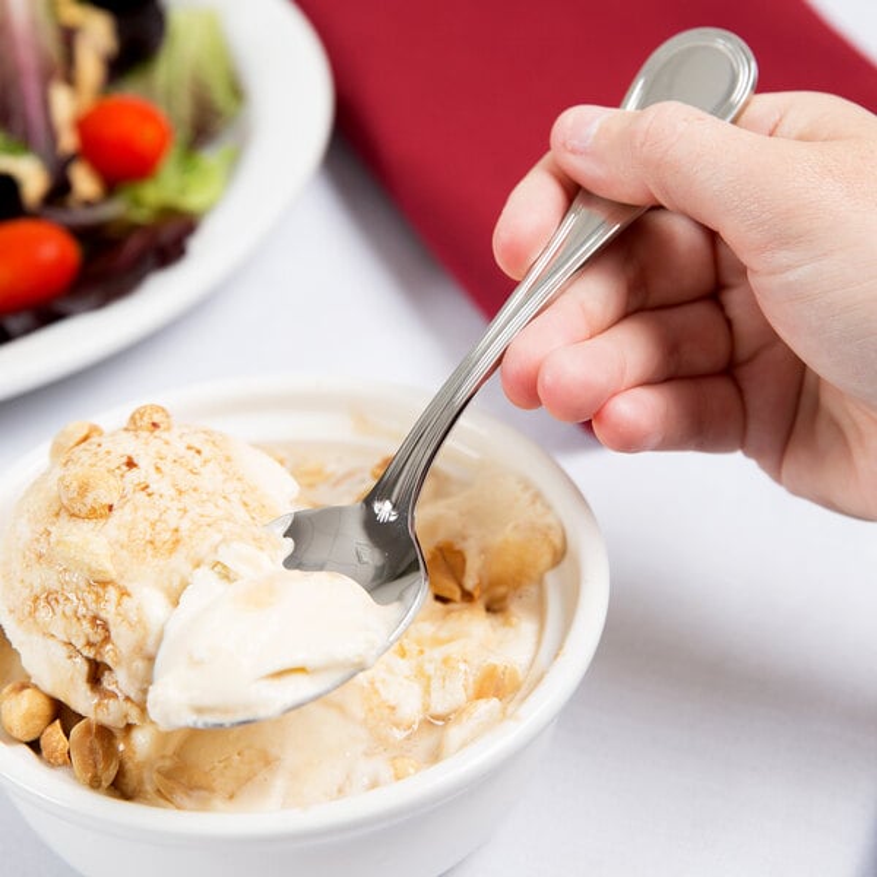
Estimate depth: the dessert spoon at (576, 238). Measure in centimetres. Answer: It's about 39.2 centimetres away.
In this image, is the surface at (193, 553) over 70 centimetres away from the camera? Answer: No
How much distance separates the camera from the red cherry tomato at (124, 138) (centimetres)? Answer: Roughly 54.4 centimetres from the viewpoint.
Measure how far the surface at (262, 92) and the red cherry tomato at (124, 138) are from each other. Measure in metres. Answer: About 0.041 metres.
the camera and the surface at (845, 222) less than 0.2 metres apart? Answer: No
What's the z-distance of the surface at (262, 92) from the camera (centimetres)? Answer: The surface at (262, 92) sits about 55.3 centimetres away.
